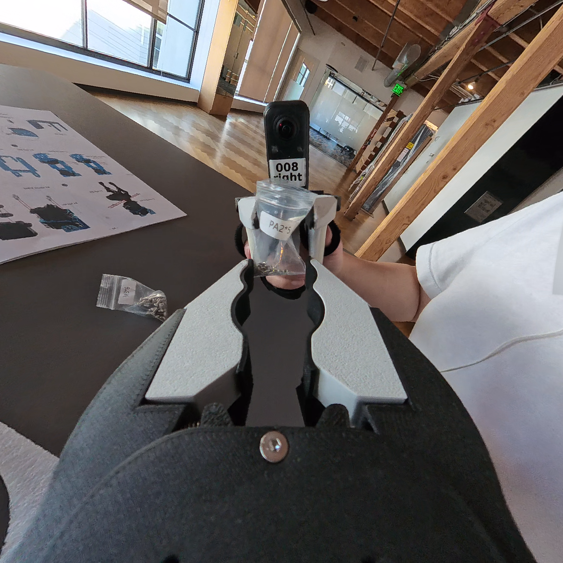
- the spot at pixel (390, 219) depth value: 7.4 ft.
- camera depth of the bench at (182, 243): 1.0 ft.
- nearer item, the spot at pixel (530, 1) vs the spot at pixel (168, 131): The spot at pixel (530, 1).
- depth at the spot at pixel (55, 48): 9.3 ft.
